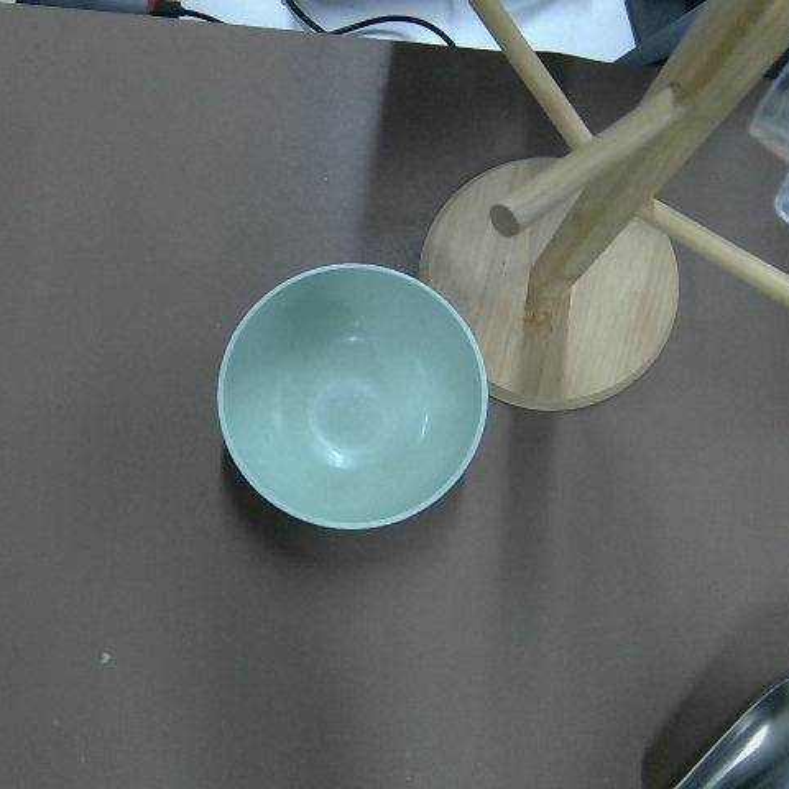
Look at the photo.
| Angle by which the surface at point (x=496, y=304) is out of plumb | 89 degrees |
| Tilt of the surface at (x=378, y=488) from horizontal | 52 degrees |
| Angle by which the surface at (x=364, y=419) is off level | 2 degrees |
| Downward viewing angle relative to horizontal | 80 degrees |
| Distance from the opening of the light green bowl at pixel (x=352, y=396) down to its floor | 46 millimetres |
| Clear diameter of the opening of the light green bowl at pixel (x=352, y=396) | 125 millimetres |
